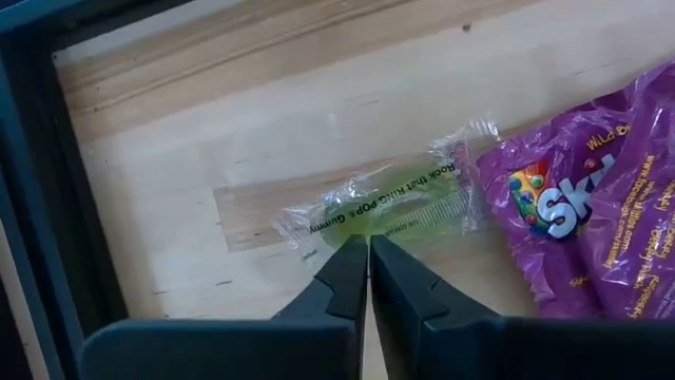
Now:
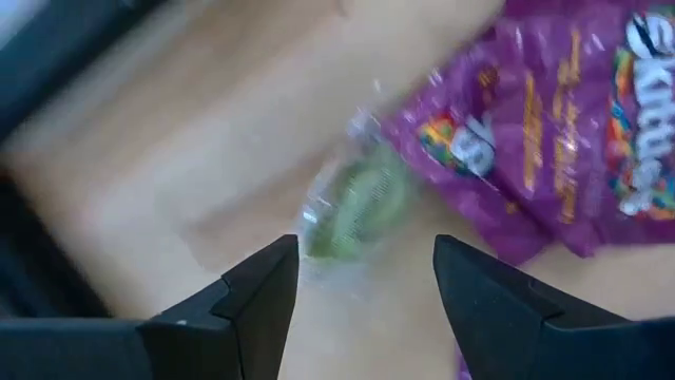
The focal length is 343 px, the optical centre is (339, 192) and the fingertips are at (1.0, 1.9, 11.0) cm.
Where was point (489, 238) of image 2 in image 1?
[541, 303]
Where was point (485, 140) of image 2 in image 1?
[571, 205]
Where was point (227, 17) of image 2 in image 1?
out of view
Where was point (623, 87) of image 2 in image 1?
out of view
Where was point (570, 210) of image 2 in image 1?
[641, 305]
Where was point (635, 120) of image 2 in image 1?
out of view
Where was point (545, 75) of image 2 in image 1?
[666, 163]
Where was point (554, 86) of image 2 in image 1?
[671, 176]
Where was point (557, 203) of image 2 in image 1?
[628, 291]
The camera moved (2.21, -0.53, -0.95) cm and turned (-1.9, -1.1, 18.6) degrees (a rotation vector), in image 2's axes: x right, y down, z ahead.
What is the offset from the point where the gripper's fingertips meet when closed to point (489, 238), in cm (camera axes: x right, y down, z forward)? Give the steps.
Match in image 1: (541, 303)
Lens distortion: small
With the camera's turn undone = (541, 303) rotated by (1.9, 1.1, -18.6) degrees = (572, 221)
Parallax in x = 572 - 489 = 83 px
Pixels from centre = 572 - 339 = 233 px
Depth = (focal length * move right - pixels from centre * move ahead) / parallax = (343 * 2.21 - 233 * (-0.95)) / 83 = (758.03 - (-221.35)) / 83 = 979.38 / 83 = 11.8 cm
Right of the camera = (x - centre x) * depth / focal length = (489 - 339) * 11.8 / 343 = 5.2 cm
Down from the camera = (y - centre y) * depth / focal length = (238 - 192) * 11.8 / 343 = 1.6 cm
Offset = (right, down, depth) - fingertips = (5.2, 1.6, 11.8) - (1.0, 1.9, 11.0) = (4.2, -0.3, 0.8) cm
Is that point where the fingertips would close? maybe
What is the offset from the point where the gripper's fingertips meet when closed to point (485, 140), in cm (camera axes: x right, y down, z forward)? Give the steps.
Match in image 1: (571, 205)
Lens distortion: small
With the camera's turn undone = (571, 205) rotated by (1.9, 1.1, -18.6) degrees = (571, 117)
Parallax in x = 571 - 485 = 86 px
Pixels from centre = 571 - 339 = 232 px
Depth = (focal length * move right - pixels from centre * move ahead) / parallax = (343 * 2.21 - 232 * (-0.95)) / 86 = (758.03 - (-220.4)) / 86 = 978.43 / 86 = 11.4 cm
Right of the camera = (x - centre x) * depth / focal length = (485 - 339) * 11.4 / 343 = 4.9 cm
Down from the camera = (y - centre y) * depth / focal length = (140 - 192) * 11.4 / 343 = -1.7 cm
Offset = (right, down, depth) - fingertips = (4.9, -1.7, 11.4) - (1.0, 1.9, 11.0) = (3.9, -3.6, 0.4) cm
Is that point where the fingertips would close? no
